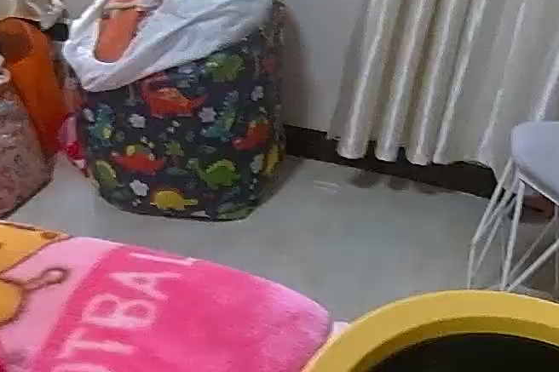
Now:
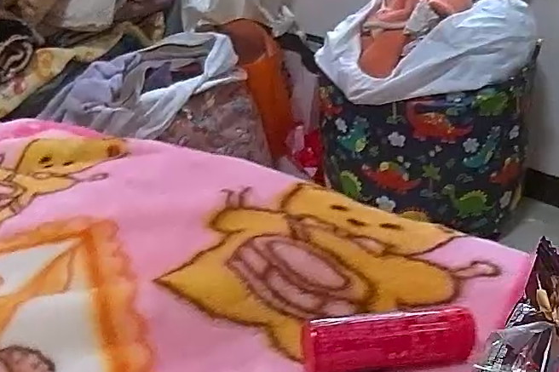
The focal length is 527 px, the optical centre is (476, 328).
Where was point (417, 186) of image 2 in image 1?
[164, 165]
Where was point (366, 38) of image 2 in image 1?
[106, 22]
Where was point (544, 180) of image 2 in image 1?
[309, 136]
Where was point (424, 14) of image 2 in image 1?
out of view
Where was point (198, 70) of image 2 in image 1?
out of view
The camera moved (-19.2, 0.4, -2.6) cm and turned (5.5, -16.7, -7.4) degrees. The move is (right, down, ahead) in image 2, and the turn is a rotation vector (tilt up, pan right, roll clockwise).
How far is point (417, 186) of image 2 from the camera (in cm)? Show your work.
Match in image 1: (164, 165)
Lens distortion: too large to triangulate
Depth by eye ≈ 115.2 cm
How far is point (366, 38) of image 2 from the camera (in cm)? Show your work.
Match in image 1: (106, 22)
Lens distortion: too large to triangulate
Depth by eye ≈ 99.5 cm
